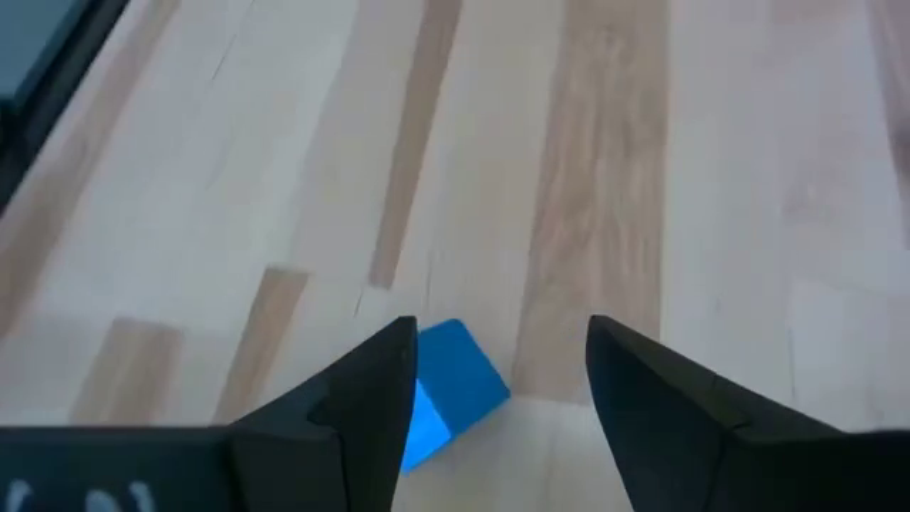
the block at pixel (452, 387) L/R: Left
the block at pixel (452, 387) depth: 5 inches
